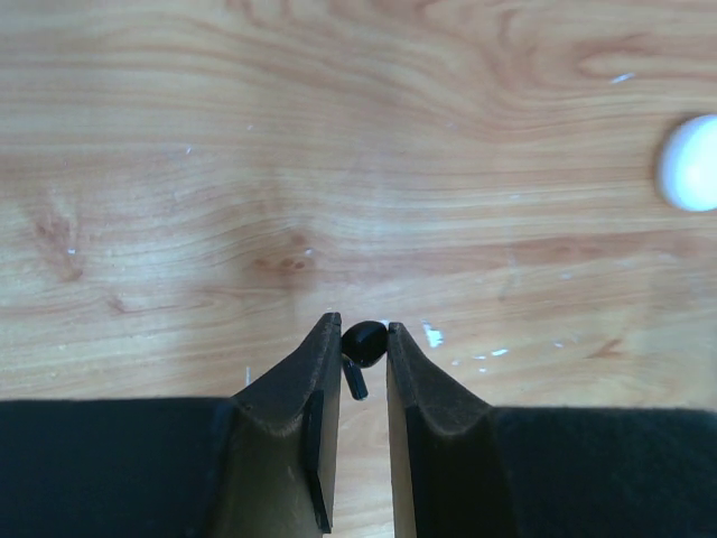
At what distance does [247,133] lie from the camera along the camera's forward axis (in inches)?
6.86

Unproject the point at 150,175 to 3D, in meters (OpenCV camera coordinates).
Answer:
(-0.083, -0.038, 0.168)

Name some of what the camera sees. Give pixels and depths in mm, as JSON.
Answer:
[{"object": "black earbud", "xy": [362, 341], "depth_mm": 142}]

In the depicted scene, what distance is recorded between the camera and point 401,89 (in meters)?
0.187

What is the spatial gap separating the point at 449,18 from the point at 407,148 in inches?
2.24

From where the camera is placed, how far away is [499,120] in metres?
0.203

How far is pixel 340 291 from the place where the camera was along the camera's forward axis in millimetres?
202

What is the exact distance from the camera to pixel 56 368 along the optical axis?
0.176 meters

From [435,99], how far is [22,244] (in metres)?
0.175

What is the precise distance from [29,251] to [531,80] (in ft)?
0.733

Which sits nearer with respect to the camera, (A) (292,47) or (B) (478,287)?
(A) (292,47)

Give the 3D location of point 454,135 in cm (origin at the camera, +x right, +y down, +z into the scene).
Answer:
(4.0, -6.3, 19.9)

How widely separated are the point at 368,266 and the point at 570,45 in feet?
0.463

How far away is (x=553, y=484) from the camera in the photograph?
0.030m

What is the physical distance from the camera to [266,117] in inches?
6.88

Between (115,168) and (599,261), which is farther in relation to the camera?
(599,261)

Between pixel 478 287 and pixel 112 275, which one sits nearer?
pixel 112 275

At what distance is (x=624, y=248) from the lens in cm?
24.3
